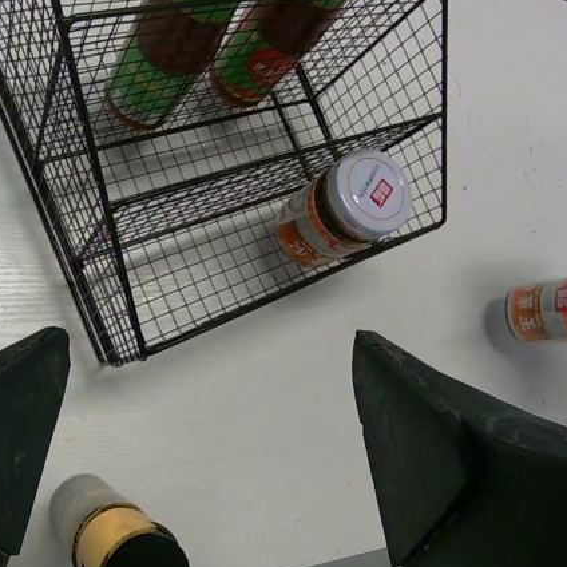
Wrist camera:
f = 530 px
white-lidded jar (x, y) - x=344, y=206
